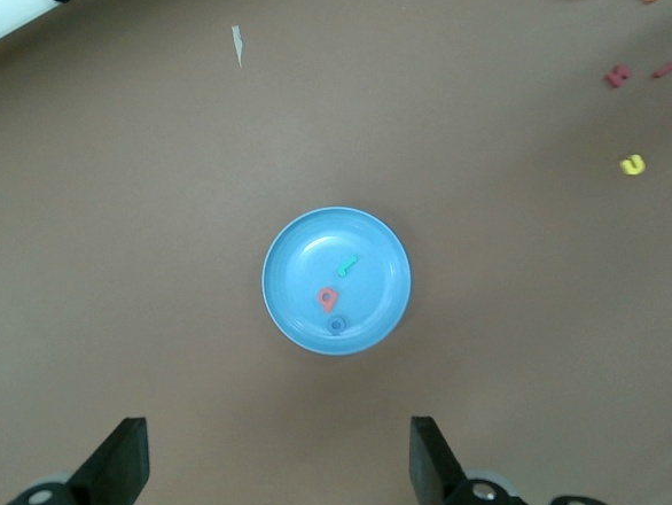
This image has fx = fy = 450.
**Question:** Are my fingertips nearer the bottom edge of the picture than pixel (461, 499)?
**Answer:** no

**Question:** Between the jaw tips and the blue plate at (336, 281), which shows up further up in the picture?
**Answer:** the blue plate at (336, 281)

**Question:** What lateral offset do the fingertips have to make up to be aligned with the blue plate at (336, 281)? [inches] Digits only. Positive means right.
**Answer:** 1.9

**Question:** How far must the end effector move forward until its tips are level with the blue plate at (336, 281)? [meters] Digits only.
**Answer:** 0.444

